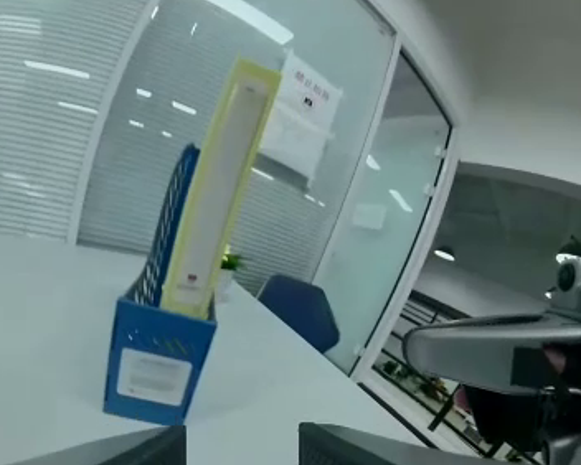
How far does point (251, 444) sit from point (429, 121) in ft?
7.423

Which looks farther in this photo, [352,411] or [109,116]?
[109,116]

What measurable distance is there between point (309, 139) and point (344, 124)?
24.5cm

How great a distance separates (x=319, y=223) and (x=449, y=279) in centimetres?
535.8

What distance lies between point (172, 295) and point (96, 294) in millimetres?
347

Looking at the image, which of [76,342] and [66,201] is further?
[66,201]

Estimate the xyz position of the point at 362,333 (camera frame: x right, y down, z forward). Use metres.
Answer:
(0.592, 0.770, 1.858)

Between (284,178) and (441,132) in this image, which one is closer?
(284,178)

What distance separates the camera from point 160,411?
171 mm

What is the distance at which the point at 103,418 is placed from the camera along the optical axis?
14.7 cm

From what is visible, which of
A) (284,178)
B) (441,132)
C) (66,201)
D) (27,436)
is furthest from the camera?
(441,132)

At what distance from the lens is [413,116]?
1.722m

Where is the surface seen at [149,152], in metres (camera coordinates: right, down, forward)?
(-0.451, -0.290, 0.764)

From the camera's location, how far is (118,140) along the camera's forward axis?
699 mm

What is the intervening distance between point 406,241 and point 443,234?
170.51 inches

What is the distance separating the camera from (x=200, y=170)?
0.178 metres

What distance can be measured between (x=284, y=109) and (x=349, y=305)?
1.402 metres

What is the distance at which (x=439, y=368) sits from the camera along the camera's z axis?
12.5 centimetres

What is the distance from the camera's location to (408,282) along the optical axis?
1.927 meters

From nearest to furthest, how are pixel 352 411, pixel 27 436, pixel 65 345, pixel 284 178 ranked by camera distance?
pixel 27 436
pixel 65 345
pixel 352 411
pixel 284 178

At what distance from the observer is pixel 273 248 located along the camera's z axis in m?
1.127

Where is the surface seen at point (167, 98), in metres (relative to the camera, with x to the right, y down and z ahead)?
(-0.385, -0.476, 0.773)

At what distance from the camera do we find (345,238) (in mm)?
1897
